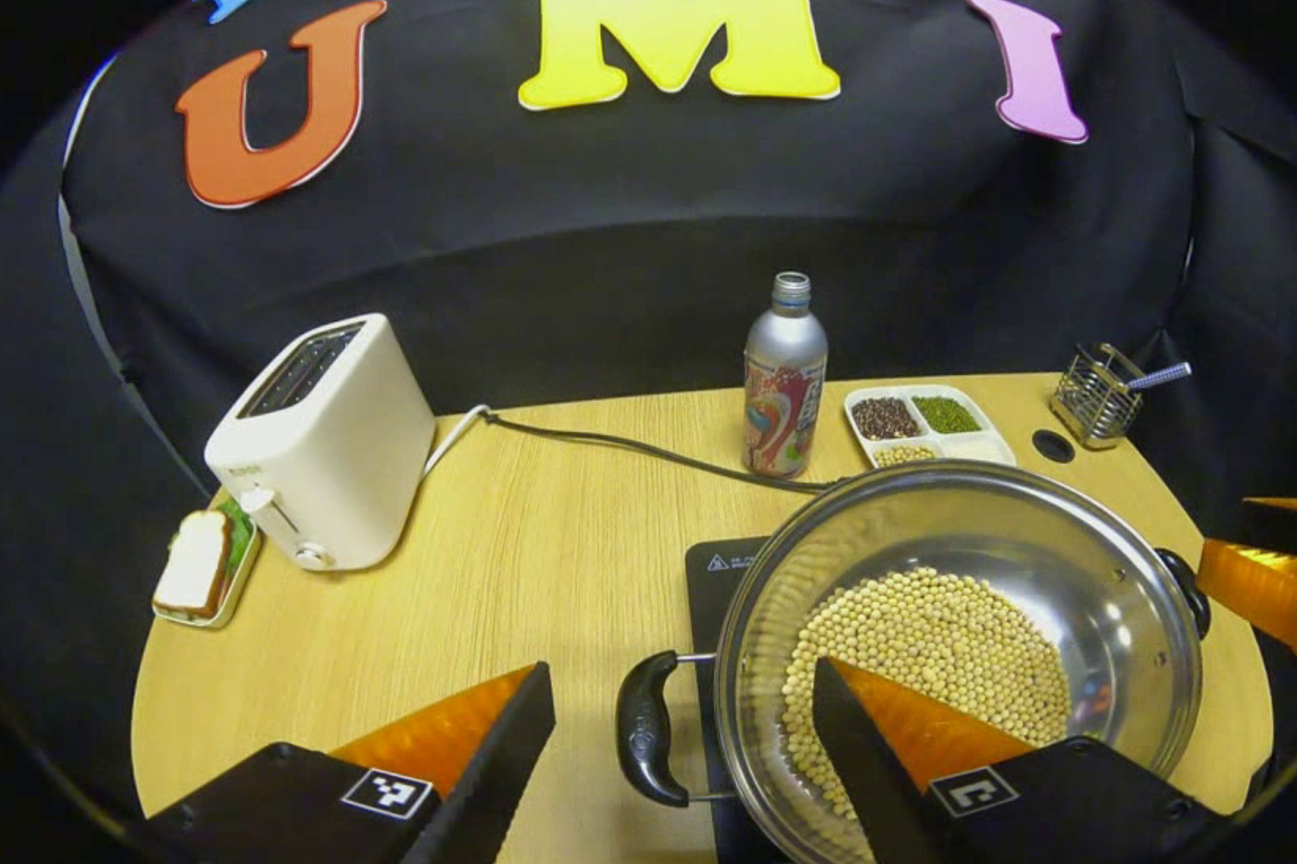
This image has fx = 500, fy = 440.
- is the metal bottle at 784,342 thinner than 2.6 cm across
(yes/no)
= no
